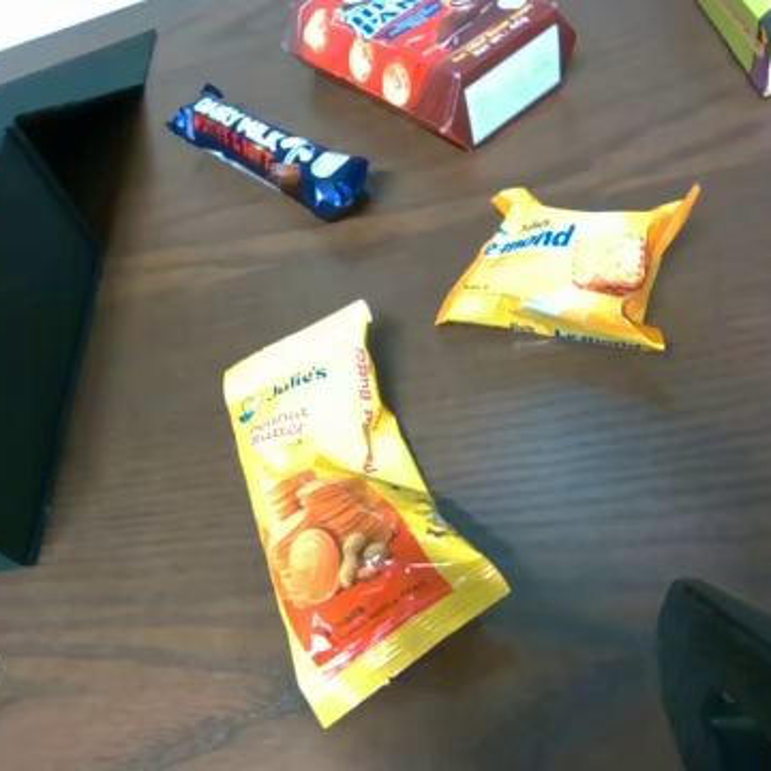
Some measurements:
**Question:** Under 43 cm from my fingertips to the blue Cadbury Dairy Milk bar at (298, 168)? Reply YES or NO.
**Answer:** YES

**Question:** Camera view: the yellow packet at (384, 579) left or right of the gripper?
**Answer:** right

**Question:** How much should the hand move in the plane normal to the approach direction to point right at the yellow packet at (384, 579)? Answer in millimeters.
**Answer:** 21 mm right, then 59 mm down

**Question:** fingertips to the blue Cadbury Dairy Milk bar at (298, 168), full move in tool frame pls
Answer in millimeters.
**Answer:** 6 mm left, then 29 mm up, then 255 mm forward

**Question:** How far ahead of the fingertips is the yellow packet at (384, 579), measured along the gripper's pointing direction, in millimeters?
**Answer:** about 81 mm

